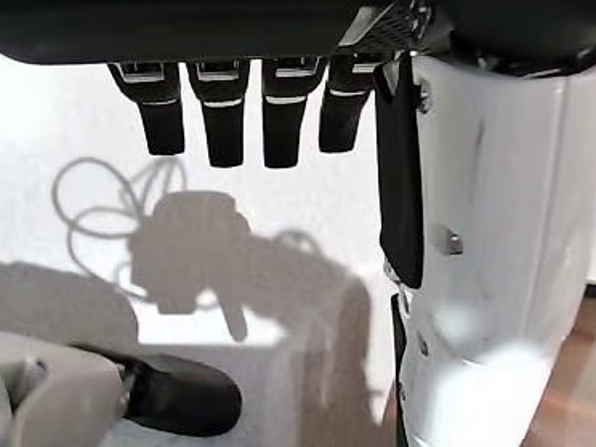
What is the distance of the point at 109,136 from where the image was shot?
0.542 m

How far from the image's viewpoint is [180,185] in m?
0.552

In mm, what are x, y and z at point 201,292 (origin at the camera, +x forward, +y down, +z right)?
(533, 71, -100)

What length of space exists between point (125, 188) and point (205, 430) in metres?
0.253

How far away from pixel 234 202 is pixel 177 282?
0.350ft

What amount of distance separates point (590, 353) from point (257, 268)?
0.387 metres

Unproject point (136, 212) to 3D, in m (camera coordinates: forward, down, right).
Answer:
(0.533, -0.012, -0.169)

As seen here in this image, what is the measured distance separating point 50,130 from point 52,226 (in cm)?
10.5

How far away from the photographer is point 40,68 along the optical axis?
53.9cm

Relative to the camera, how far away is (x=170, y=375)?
462 millimetres

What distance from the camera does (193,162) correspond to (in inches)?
22.10

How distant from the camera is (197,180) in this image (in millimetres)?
559

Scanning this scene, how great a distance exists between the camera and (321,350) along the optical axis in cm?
55.4

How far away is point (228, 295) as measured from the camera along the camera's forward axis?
0.541m

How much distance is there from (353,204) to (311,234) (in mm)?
63

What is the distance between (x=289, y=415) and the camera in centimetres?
53.2

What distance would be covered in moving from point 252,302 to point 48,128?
284mm

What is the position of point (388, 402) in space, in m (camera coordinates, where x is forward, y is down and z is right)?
(0.560, 0.185, 0.093)
